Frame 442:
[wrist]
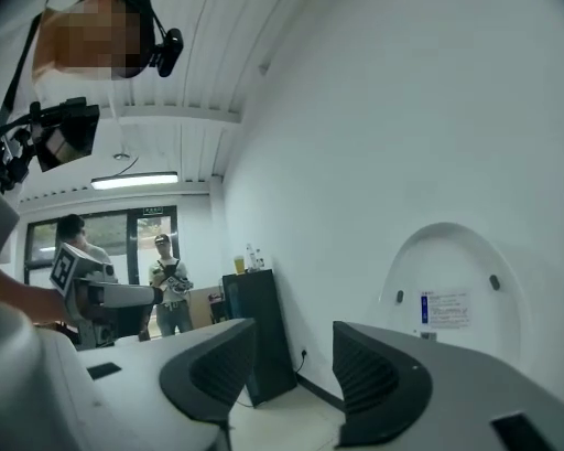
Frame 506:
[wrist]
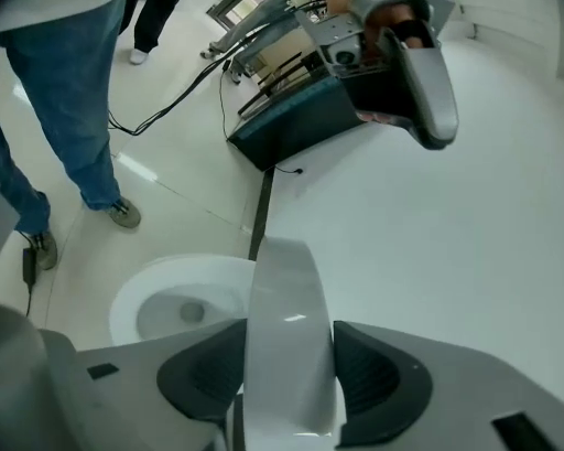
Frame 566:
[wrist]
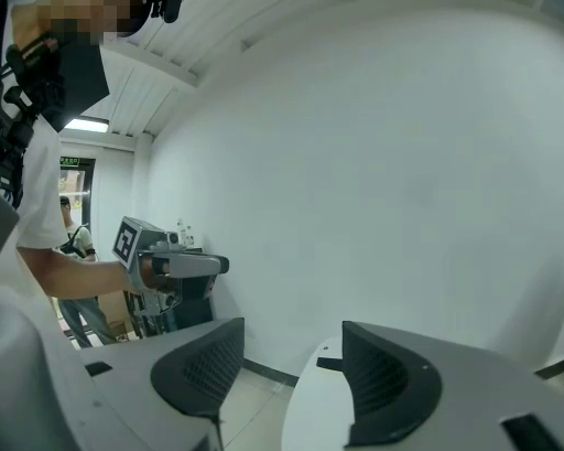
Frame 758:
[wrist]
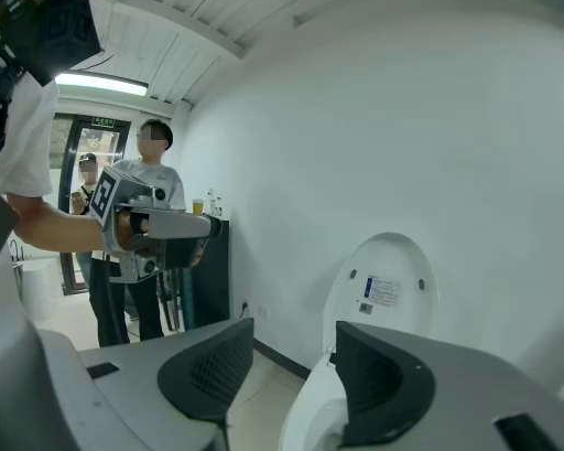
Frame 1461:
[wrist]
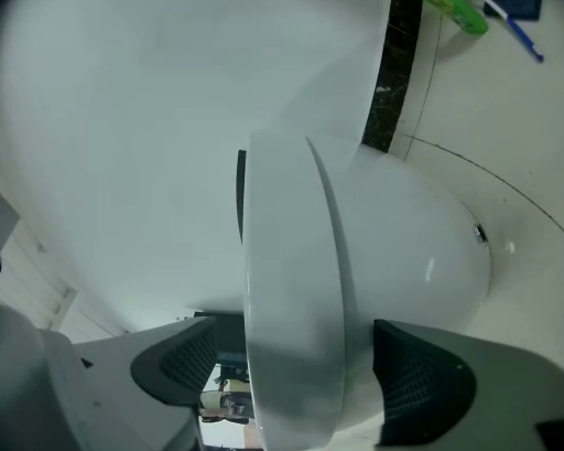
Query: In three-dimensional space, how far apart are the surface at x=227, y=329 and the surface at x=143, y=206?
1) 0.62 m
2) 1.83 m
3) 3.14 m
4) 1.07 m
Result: 4) 1.07 m
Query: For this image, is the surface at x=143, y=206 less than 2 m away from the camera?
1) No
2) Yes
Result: 2) Yes
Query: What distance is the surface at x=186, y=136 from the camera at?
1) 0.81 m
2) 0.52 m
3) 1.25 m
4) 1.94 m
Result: 2) 0.52 m
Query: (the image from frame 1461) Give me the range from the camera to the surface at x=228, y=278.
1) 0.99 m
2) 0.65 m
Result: 1) 0.99 m
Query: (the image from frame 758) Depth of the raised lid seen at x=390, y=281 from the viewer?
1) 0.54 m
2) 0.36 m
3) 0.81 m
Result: 1) 0.54 m
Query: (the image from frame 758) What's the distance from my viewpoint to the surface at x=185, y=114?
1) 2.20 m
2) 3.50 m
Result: 1) 2.20 m
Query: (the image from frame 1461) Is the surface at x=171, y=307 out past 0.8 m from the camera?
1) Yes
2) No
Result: 1) Yes
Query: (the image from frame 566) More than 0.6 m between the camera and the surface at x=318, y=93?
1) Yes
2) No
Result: 1) Yes
